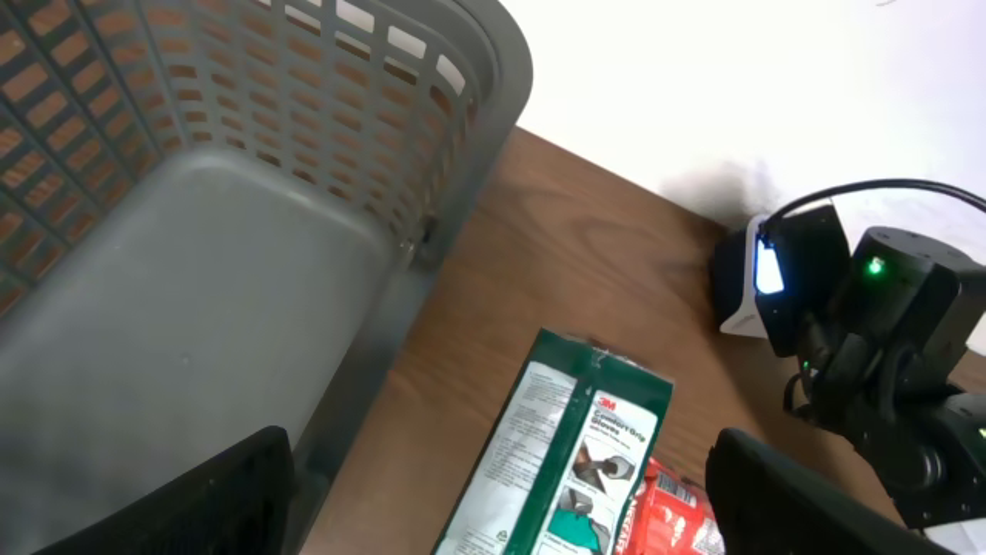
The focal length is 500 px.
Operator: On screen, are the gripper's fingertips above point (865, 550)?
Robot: Yes.
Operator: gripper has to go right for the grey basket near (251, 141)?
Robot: no
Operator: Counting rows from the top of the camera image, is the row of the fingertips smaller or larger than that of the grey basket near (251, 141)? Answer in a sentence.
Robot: The row number is larger for the fingertips.
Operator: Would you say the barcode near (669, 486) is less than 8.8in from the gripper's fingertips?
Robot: no
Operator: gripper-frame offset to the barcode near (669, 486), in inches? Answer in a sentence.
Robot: It's 6.2in right, 11.8in down and 10.1in forward in the gripper's frame.
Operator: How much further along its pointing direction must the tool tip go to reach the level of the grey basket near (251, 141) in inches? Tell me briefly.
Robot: The grey basket near (251, 141): 14.6in.
